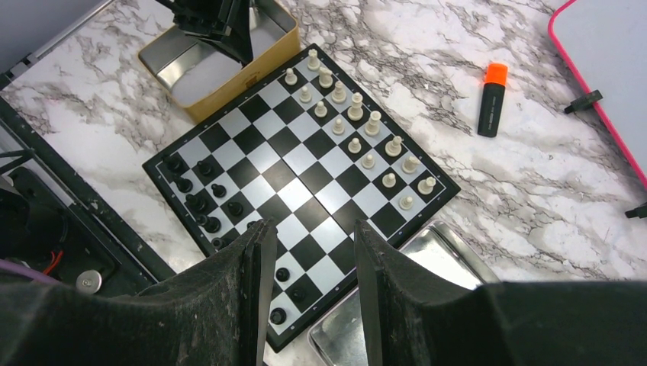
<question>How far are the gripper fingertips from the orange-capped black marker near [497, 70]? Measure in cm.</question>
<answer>Approximately 41.7 cm.</answer>
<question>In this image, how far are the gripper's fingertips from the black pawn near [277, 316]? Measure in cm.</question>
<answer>Approximately 24.2 cm.</answer>
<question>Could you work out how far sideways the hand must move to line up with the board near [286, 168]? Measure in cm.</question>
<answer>Left 4.2 cm.</answer>
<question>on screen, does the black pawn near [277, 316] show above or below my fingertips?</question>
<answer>Below.</answer>
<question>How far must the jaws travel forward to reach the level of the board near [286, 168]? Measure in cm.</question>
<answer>Approximately 19.7 cm.</answer>
